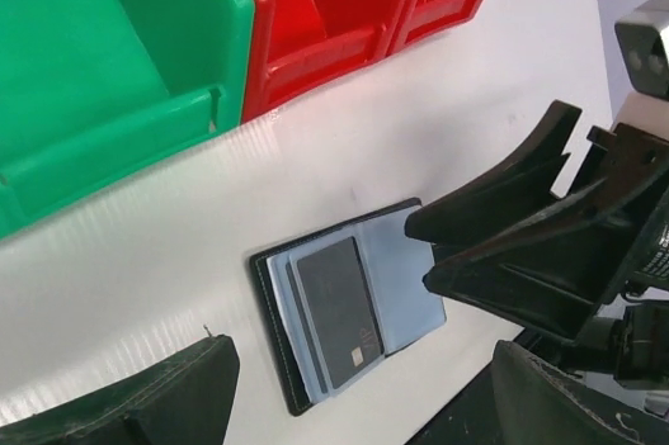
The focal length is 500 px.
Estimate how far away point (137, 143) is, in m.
0.203
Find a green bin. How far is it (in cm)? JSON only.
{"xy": [98, 77], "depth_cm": 22.4}
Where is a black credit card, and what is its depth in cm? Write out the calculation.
Pixel: (331, 274)
Endpoints: (324, 249), (357, 373)
Span in pixels = sqrt((357 - 324)**2 + (373 - 249)**2) = 128 px
Real span ~ 8.4 cm
Depth = focal length * real span / span in pixels = 500 * 8.4 / 128 = 32.8 cm
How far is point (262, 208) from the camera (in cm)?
29.0
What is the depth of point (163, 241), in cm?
25.0
